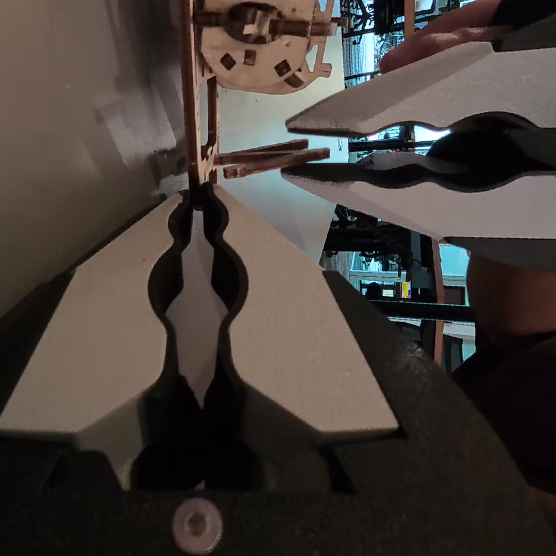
does pixel (533, 340) sit closer to the lens than pixel (219, 415) does
no
Looking at this photo, what's the depth of pixel (46, 344)?
7.3 cm
Please verify whether the lens is less than 30 cm from pixel (173, 111).
yes
